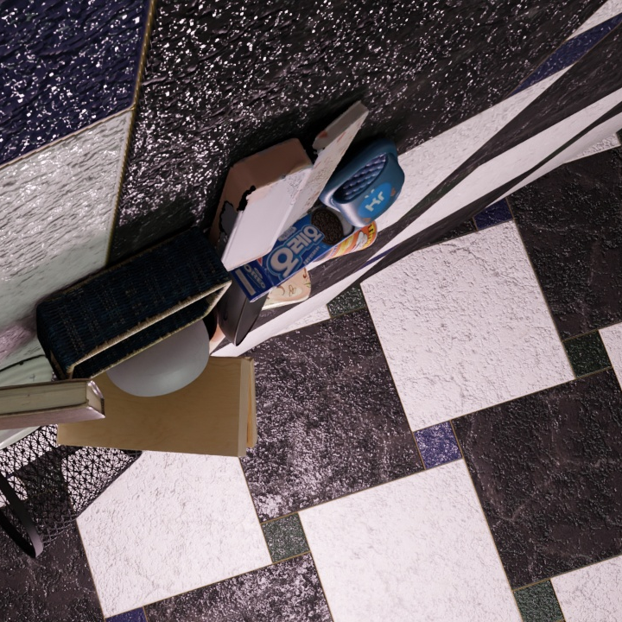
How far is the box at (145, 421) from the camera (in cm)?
105.8
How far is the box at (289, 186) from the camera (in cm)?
79.6
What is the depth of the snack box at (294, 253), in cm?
102.6
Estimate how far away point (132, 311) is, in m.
0.790
